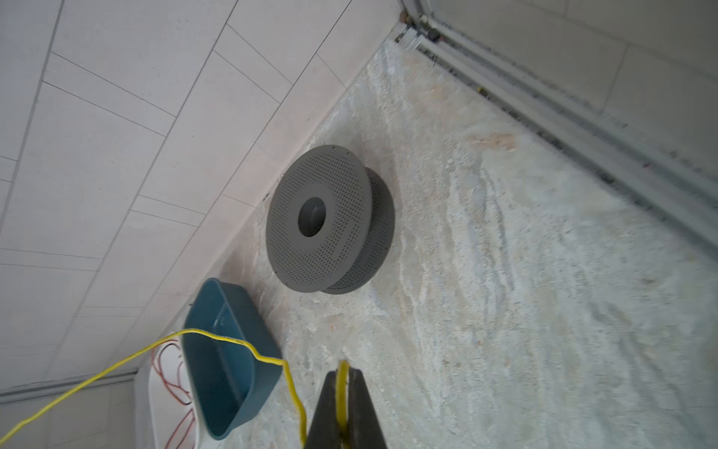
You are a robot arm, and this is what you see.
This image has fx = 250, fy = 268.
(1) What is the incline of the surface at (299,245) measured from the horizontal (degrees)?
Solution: approx. 3 degrees
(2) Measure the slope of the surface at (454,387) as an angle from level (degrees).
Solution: approx. 0 degrees
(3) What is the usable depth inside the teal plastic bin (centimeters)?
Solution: approx. 6.2 centimetres
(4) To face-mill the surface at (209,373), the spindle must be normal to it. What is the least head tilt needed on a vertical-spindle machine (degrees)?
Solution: approx. 82 degrees
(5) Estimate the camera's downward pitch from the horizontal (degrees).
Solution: approx. 54 degrees
